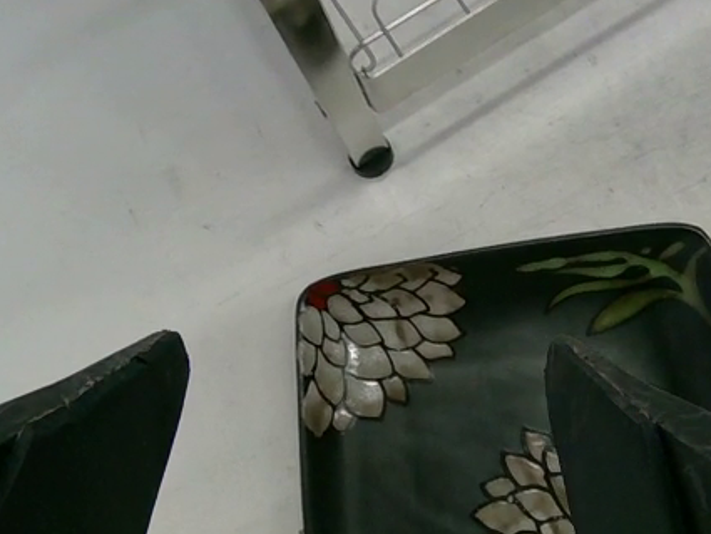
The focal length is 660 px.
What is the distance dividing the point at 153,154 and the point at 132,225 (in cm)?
4.4

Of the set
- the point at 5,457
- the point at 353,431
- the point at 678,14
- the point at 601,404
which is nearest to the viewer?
the point at 5,457

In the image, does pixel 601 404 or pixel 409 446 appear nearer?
pixel 601 404

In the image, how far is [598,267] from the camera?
0.949ft

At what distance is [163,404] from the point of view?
0.140 metres

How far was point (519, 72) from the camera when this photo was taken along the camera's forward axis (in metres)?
0.347

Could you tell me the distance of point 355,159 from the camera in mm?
339

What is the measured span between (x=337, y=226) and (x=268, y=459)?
0.405 ft

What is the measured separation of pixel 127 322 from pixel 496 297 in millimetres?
202

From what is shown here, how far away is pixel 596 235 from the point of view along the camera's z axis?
0.283 m

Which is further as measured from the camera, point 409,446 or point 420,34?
point 420,34

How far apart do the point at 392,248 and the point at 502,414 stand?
10.0 cm

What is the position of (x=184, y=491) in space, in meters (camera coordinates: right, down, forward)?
(-0.086, 0.113, 0.333)

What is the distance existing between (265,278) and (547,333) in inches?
5.86

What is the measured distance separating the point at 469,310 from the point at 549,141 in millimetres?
100

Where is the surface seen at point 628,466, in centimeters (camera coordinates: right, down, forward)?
(4.0, 3.0, 9.5)

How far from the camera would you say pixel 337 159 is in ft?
1.184

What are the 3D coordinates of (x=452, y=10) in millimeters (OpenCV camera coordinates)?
(55, -143, 367)

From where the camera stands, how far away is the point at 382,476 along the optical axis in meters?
0.298

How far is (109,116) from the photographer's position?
408 mm

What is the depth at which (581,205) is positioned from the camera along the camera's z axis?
320mm

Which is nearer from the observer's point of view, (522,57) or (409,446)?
(409,446)

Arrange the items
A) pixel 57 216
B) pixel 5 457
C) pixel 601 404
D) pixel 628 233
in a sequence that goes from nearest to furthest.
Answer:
1. pixel 5 457
2. pixel 601 404
3. pixel 628 233
4. pixel 57 216
